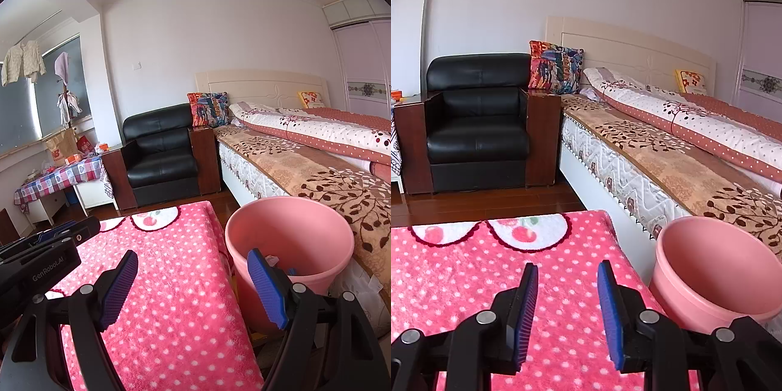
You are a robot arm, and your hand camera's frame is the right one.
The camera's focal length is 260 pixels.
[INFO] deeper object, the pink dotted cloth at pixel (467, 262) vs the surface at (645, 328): The pink dotted cloth at pixel (467, 262)
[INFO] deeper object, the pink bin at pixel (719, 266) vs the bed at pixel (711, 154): The bed
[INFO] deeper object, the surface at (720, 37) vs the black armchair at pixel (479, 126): The surface at (720, 37)
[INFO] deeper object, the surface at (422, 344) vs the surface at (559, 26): The surface at (559, 26)
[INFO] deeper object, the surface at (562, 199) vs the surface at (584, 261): The surface at (562, 199)
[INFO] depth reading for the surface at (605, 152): 96.1cm
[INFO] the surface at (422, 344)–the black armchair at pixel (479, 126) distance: 143.1cm
